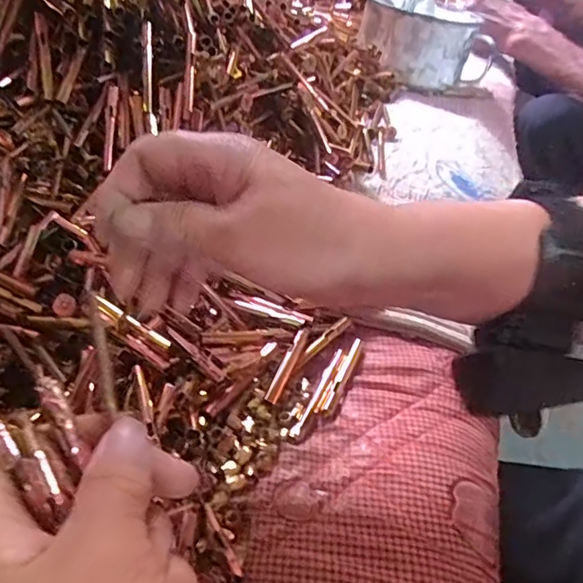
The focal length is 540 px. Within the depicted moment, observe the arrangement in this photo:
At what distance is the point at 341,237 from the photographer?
20.5 cm

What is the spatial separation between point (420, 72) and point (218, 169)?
50.8cm

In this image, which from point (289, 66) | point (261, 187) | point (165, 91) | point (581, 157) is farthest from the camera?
point (581, 157)

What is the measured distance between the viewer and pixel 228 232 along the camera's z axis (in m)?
0.20

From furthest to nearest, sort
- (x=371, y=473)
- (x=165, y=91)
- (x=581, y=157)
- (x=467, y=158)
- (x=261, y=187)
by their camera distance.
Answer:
1. (x=581, y=157)
2. (x=467, y=158)
3. (x=165, y=91)
4. (x=371, y=473)
5. (x=261, y=187)

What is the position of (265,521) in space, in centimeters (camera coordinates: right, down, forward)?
(-1.2, 10.8, 25.2)

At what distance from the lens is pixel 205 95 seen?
0.39 meters

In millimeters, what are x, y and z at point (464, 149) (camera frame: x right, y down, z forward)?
(170, -140, 528)

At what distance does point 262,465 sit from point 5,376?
14.2 centimetres

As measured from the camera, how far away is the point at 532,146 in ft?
2.40

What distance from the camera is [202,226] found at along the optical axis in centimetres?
20.8

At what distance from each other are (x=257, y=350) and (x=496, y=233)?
0.501 feet

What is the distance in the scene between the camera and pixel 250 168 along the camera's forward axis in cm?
21.3

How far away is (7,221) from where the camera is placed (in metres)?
0.33

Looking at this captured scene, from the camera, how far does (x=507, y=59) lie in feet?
2.77

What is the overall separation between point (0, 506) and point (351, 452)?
17.3 centimetres

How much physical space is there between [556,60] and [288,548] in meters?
0.75

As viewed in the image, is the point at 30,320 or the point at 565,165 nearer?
the point at 30,320

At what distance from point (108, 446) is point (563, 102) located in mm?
757

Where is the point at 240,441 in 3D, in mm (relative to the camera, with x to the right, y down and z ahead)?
(-27, 79, 283)

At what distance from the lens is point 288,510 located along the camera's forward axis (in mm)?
257

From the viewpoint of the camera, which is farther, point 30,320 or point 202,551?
point 30,320

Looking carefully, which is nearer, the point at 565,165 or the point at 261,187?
the point at 261,187
